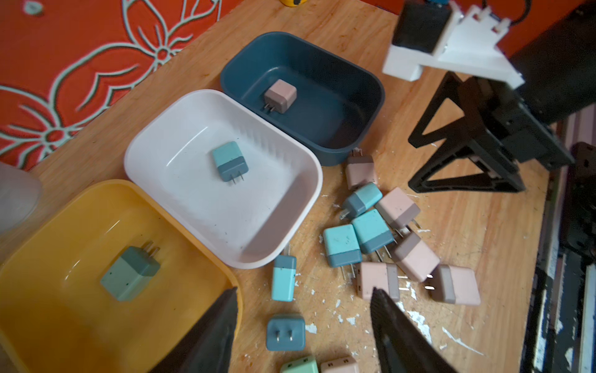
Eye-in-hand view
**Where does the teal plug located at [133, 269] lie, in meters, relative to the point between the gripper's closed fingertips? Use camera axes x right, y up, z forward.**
-0.201, -0.050, 0.154

